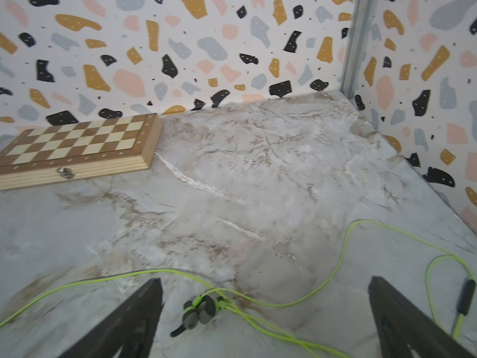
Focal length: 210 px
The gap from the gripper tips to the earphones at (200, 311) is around 0.14 m.
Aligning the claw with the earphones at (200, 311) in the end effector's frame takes 0.06 m to the left and 0.11 m down.
